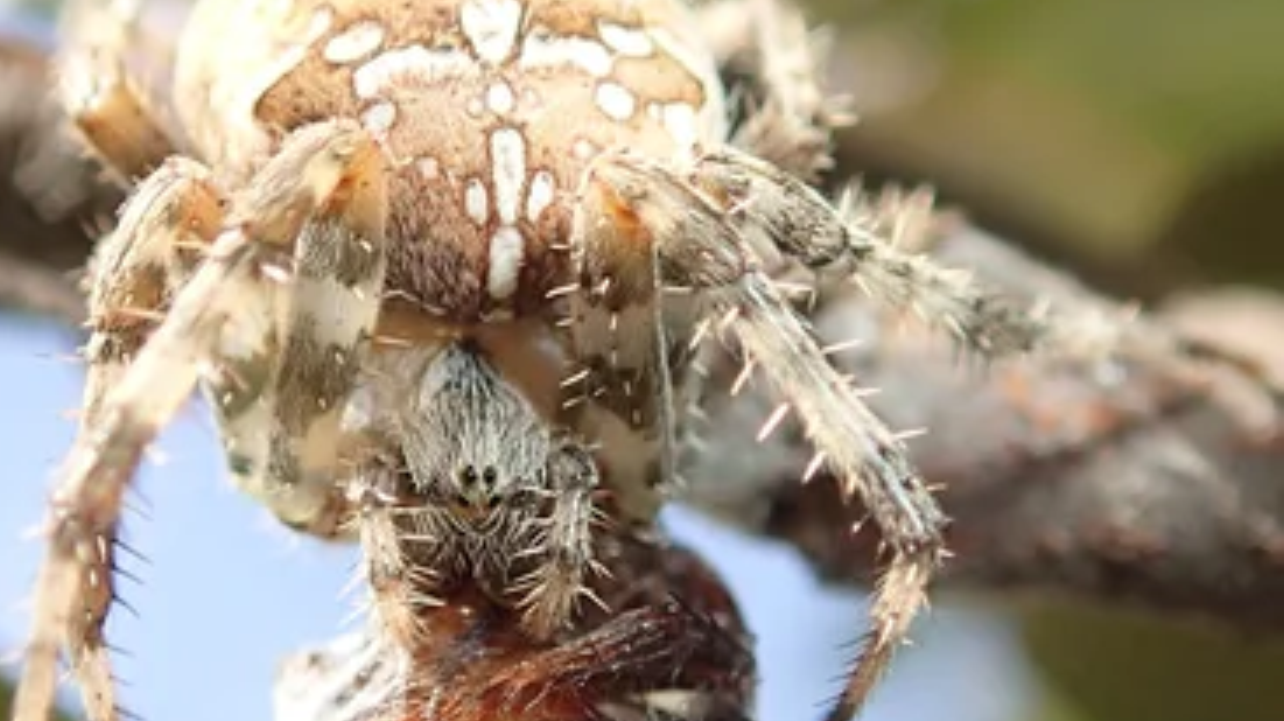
Question: Quick sanity check: the spot at pixel (582, 208) more than 1.2 inches out from the camera?
A. Yes
B. No
Answer: A

Question: Along the viewing direction, how far away is the spot at pixel (750, 271)?
A. 1 inch
B. 2 inches
Answer: B

